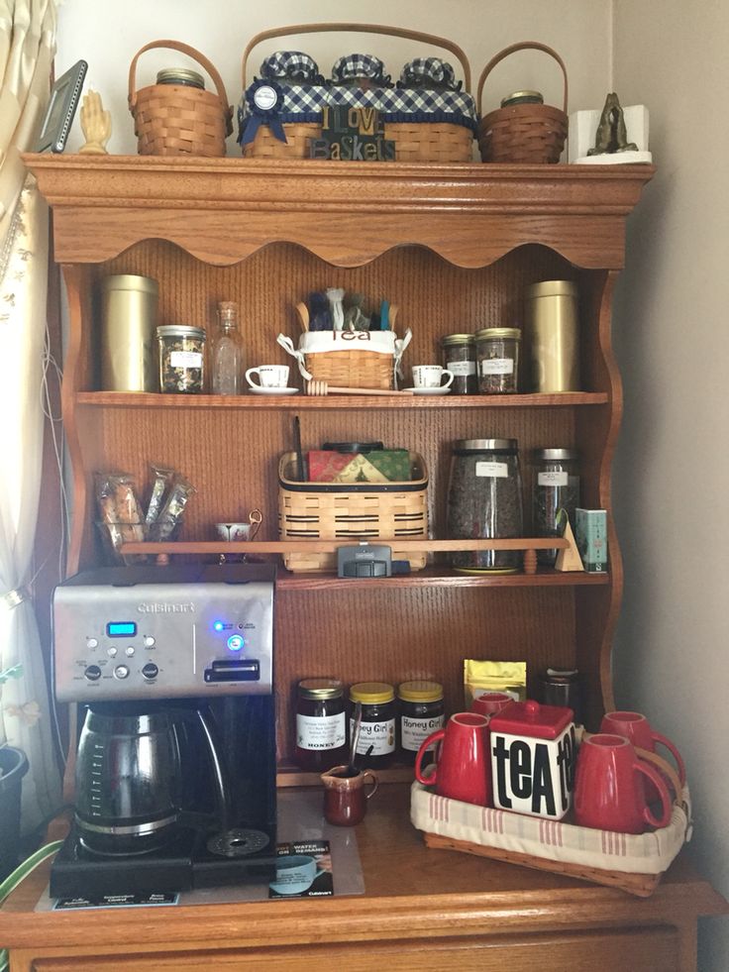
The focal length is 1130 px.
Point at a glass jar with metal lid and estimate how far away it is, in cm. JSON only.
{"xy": [485, 502], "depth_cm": 168.4}
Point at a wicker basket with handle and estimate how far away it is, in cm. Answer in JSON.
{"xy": [398, 133], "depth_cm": 161.0}
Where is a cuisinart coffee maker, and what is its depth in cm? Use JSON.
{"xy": [166, 727], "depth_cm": 142.6}
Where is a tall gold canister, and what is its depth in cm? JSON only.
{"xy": [128, 333], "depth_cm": 163.5}
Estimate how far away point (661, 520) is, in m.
1.66
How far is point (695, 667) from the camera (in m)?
1.56
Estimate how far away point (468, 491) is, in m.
1.70
